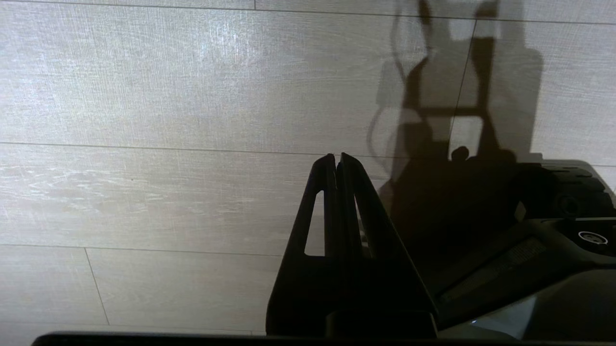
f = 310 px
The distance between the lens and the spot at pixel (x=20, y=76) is 0.44 m.
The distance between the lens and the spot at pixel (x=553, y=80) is 0.43 m.
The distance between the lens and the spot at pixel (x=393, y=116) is 0.45 m.
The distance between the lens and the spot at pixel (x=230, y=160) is 0.49 m.
